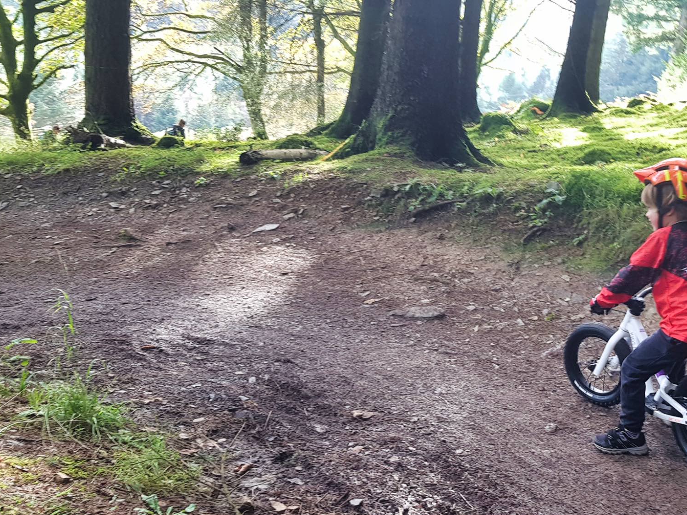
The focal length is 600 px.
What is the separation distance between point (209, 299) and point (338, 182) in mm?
3388

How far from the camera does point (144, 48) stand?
83.1ft

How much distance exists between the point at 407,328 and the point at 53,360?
116 inches

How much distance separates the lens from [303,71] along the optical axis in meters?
25.6

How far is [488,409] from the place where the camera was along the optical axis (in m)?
4.12

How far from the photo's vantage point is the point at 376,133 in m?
9.65

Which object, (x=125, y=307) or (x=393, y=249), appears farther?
(x=393, y=249)

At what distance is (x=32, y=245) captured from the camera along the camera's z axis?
7.43 m

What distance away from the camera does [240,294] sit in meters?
6.07

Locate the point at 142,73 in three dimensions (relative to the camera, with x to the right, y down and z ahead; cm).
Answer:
(-850, -775, 2483)

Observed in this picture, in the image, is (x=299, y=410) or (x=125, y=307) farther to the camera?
(x=125, y=307)

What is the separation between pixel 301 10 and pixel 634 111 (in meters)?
11.8

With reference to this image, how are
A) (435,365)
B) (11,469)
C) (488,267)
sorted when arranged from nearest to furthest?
(11,469), (435,365), (488,267)

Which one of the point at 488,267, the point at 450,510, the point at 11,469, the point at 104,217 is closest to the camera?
the point at 11,469

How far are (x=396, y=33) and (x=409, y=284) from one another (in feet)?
14.6

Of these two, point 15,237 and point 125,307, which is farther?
point 15,237

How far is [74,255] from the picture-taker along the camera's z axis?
23.4 ft

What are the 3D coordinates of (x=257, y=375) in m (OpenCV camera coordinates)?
(-0.62, 0.85, 4.28)

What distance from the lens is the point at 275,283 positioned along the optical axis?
6.40 meters

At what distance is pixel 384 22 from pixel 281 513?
34.5 ft

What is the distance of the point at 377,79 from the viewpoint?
39.5 ft

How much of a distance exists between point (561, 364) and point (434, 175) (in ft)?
13.1

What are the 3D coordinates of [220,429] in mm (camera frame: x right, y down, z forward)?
(-723, 1007, 3459)
